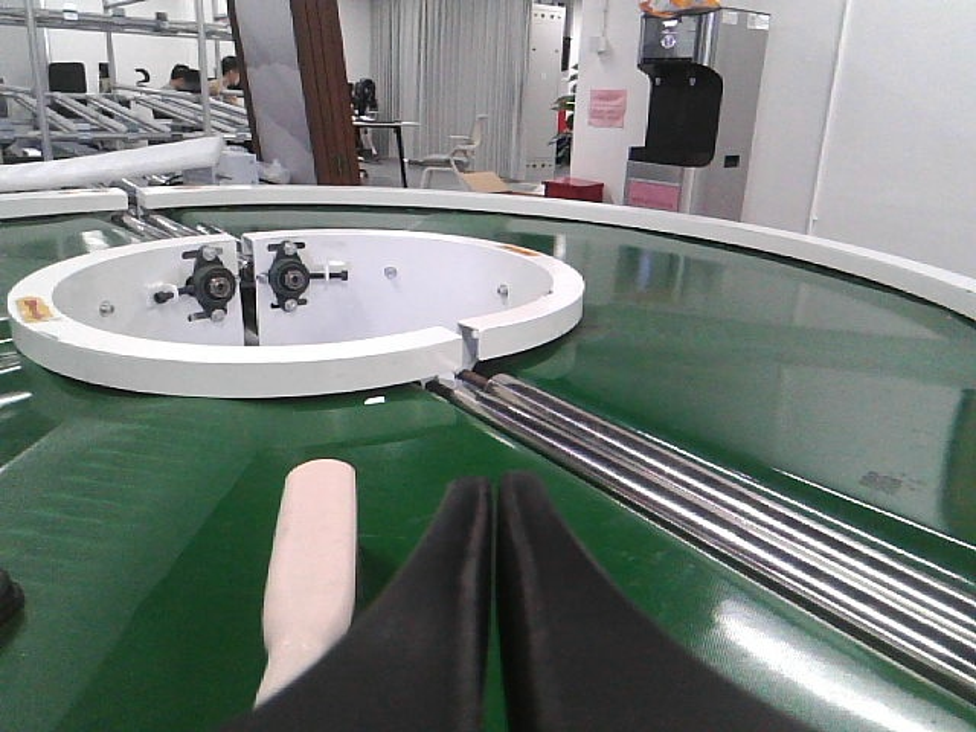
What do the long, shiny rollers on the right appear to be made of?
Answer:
They appear to be made of polished metal.
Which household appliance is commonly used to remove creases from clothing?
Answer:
An iron.
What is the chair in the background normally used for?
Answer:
It is normally used for sitting.
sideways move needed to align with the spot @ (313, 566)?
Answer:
Left 75mm.
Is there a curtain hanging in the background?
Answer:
Yes, there is.
